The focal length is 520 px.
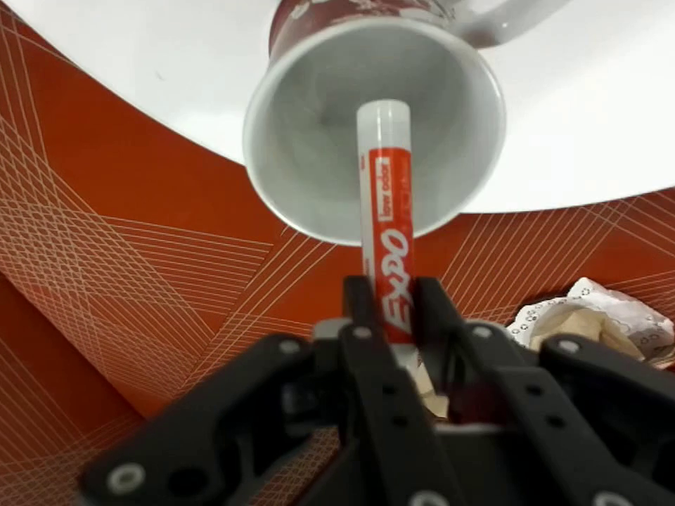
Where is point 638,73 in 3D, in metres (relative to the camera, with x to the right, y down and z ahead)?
(0.147, -0.088, 0.267)

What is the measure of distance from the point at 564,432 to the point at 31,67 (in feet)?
2.072

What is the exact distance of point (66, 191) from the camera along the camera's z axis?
25.71 inches

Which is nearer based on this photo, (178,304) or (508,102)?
(508,102)

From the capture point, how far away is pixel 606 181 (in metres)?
0.314

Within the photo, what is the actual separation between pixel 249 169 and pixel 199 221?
1.728 feet

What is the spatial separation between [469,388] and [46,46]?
23.05 inches

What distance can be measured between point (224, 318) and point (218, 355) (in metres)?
0.111

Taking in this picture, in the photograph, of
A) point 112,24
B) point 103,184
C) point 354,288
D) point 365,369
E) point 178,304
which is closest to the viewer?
point 365,369

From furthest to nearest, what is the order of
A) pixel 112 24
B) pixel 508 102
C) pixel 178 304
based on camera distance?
pixel 178 304
pixel 508 102
pixel 112 24

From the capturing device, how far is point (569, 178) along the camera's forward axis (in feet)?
1.024

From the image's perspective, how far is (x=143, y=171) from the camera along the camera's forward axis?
635 millimetres

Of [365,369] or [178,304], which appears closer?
[365,369]

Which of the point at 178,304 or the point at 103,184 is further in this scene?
the point at 178,304

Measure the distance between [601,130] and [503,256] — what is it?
0.462 meters

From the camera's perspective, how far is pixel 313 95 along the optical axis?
256 millimetres

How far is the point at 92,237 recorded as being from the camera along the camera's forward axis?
2.325 feet

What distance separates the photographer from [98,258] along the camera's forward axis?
737mm

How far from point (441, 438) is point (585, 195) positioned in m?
0.269

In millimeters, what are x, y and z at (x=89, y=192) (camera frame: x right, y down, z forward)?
(-325, -80, 654)

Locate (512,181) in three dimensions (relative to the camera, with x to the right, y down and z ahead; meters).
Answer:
(0.103, -0.042, 0.313)

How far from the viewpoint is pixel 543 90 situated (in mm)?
273

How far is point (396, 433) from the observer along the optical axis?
86 millimetres
